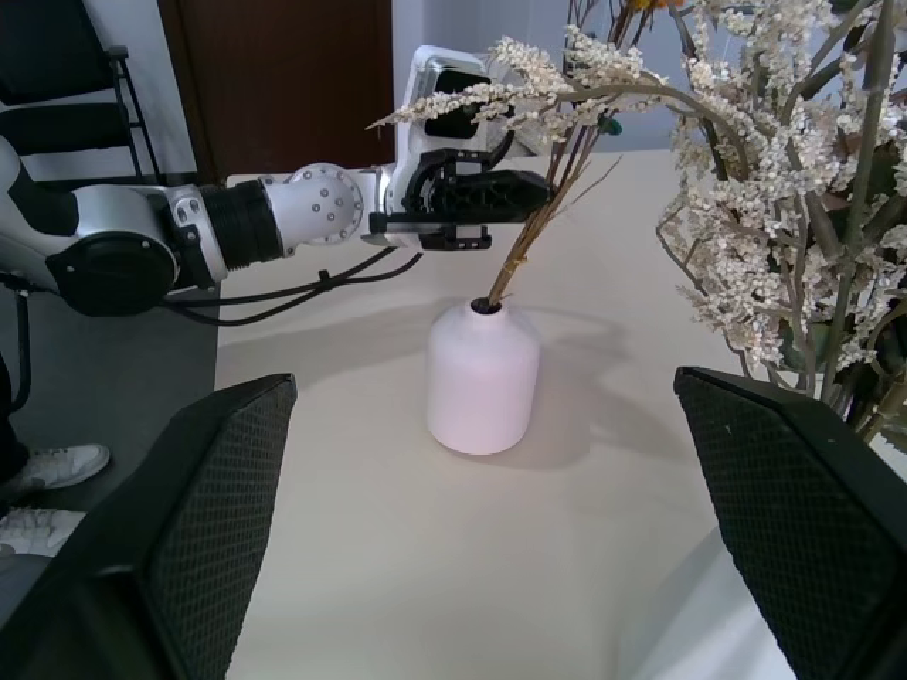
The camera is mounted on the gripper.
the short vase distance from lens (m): 0.35
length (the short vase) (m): 0.11
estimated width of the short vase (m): 0.07
